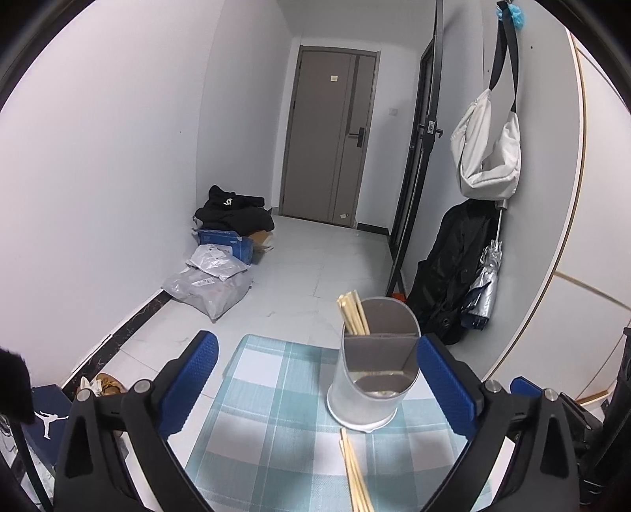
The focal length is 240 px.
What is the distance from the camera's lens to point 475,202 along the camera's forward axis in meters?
0.525

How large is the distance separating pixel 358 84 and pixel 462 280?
236.3 centimetres

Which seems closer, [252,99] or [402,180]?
[252,99]

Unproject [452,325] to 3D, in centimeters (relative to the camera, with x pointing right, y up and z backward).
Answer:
(36.9, -15.4, -56.7)

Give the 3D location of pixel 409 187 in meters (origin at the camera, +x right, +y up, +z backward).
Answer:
(0.865, 0.747, -2.028)

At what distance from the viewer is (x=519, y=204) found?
42.0 centimetres

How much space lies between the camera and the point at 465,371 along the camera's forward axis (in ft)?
0.236

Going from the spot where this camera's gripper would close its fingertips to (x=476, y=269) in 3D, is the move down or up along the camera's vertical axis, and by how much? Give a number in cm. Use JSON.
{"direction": "up", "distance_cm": 3.2}

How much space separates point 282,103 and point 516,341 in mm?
2675

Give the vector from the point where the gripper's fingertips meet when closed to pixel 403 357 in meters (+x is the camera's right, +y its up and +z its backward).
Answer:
(0.127, -0.092, -0.186)

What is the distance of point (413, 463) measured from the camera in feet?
0.819

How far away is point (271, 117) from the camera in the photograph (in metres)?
1.987

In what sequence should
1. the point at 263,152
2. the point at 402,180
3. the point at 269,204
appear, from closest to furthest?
the point at 263,152, the point at 402,180, the point at 269,204

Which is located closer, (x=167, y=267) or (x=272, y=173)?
(x=167, y=267)

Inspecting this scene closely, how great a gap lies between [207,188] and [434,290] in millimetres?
1351

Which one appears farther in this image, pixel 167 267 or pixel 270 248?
pixel 270 248

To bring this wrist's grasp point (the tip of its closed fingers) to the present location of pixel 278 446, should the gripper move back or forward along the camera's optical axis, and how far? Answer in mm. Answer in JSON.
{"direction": "forward", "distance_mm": 138}

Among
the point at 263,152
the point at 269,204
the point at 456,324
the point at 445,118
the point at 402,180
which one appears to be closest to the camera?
the point at 456,324

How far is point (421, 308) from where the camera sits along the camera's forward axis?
2.066ft

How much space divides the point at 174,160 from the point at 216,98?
1.689ft

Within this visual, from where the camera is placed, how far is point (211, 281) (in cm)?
114.0

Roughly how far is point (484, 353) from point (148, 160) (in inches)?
54.00

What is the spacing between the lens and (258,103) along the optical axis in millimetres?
1637

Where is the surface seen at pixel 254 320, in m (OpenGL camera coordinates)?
(-0.290, -0.246, -1.128)

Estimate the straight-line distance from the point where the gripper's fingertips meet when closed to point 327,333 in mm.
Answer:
1029

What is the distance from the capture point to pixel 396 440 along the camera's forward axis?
290mm

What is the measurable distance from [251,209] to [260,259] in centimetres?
41.0
